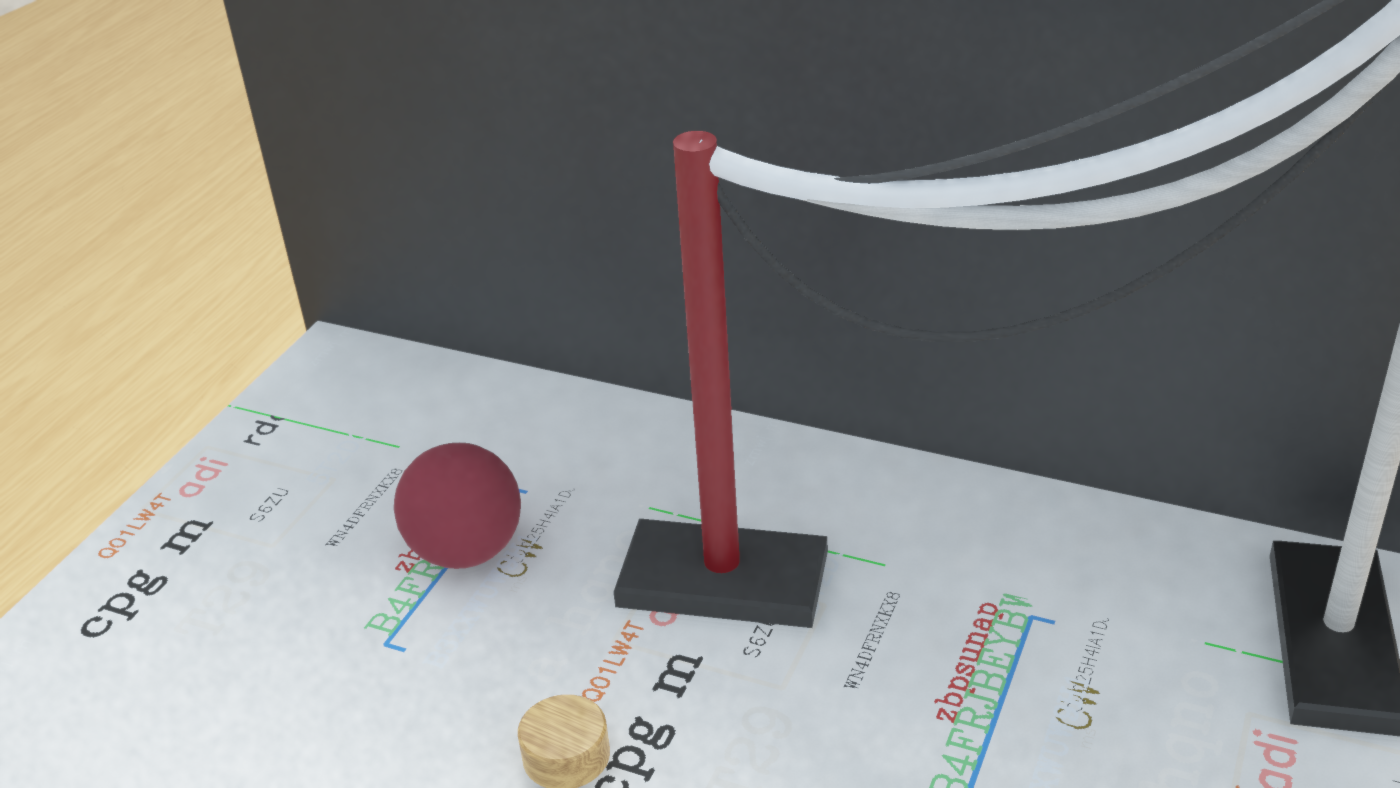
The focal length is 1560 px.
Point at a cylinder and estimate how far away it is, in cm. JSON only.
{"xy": [564, 741], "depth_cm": 70.9}
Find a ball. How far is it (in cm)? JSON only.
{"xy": [457, 505], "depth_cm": 79.4}
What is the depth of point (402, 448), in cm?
92.3
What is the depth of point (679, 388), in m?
0.942
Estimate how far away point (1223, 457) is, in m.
0.815
